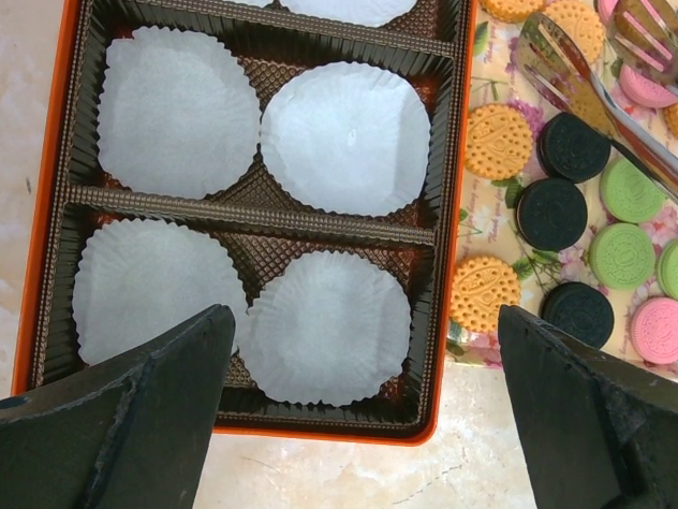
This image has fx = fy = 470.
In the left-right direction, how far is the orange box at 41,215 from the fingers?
Left: 150 mm

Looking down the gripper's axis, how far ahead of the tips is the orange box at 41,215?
Approx. 71 mm

